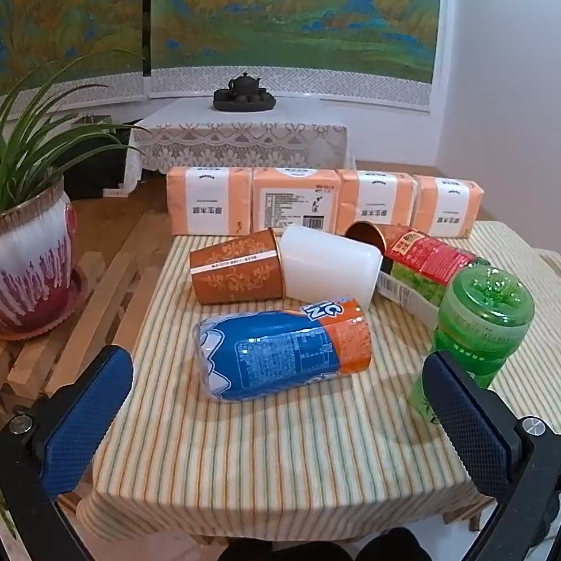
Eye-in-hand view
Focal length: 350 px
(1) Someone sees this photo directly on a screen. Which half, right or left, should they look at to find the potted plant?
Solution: left
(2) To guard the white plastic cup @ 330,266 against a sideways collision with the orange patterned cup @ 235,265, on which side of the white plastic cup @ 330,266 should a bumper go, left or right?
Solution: left
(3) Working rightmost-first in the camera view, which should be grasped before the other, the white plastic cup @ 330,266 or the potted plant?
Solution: the white plastic cup
